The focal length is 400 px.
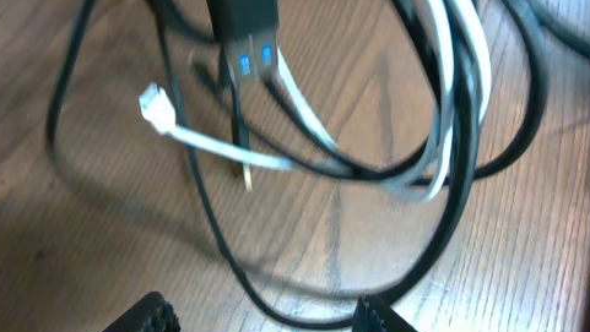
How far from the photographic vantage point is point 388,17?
0.33 meters

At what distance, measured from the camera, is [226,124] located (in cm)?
26.6

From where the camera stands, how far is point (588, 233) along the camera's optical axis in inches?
12.31

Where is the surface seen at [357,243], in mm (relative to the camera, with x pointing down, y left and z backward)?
(51, -41, -265)

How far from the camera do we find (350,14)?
319mm

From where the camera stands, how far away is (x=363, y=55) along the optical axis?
0.31m

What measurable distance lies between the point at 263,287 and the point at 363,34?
0.671 ft

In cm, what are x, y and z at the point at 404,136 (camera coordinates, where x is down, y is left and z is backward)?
(-2.1, -7.9, -29.8)

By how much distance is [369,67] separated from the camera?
30.8cm

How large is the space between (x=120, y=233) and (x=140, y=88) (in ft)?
0.32

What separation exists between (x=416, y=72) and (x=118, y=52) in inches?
8.63

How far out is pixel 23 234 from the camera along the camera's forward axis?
215 millimetres

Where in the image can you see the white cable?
(234, 152)

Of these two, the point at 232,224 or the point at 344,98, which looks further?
the point at 344,98

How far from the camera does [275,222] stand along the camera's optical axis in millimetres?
255

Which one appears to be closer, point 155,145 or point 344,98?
point 155,145

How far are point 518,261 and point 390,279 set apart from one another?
100 mm

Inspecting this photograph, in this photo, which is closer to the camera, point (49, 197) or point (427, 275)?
point (49, 197)
